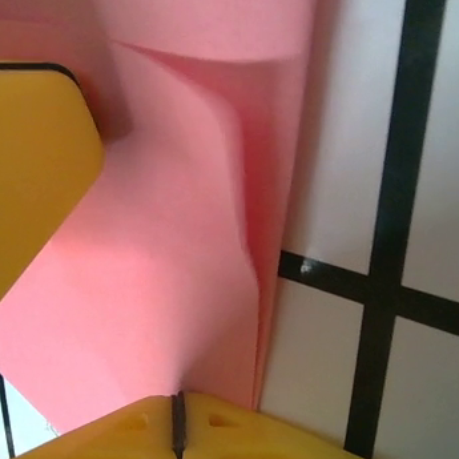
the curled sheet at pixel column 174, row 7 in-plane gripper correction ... Left 0.1 cm and up 6.7 cm.
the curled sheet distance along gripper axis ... 1.0 cm.
